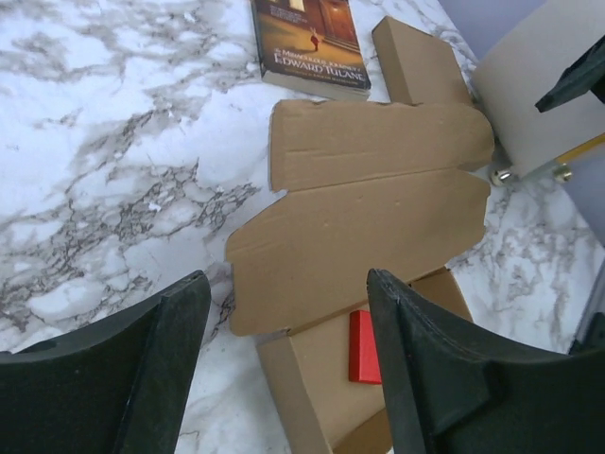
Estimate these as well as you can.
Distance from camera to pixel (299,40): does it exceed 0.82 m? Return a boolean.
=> false
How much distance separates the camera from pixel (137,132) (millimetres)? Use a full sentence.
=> Measured from the camera, pixel (137,132) is 288 mm away.
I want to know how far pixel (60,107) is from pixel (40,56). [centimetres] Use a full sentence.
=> Measured point to point, pixel (60,107) and pixel (40,56) are 4.4 cm apart.
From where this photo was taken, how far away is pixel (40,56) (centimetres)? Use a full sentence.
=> Pixel (40,56) appears at a camera distance of 27.0 cm.
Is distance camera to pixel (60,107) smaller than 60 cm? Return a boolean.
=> true
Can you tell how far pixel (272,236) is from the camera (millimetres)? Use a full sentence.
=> The distance between the lens and pixel (272,236) is 209 mm.
